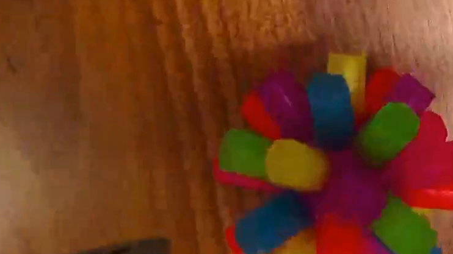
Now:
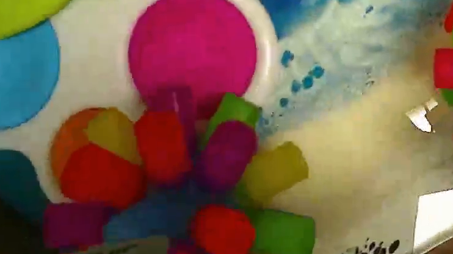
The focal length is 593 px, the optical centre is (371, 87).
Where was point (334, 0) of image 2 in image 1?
out of view
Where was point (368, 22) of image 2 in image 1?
out of view
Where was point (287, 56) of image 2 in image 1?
out of view
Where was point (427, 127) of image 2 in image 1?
out of view
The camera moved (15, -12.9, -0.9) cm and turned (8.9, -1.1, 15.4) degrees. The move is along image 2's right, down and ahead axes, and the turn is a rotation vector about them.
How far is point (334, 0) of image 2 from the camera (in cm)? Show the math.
In image 1: out of view, so can't triangulate
Estimated depth ≈ 20.2 cm
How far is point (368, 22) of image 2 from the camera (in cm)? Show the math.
In image 1: out of view, so can't triangulate
Estimated depth ≈ 20.3 cm
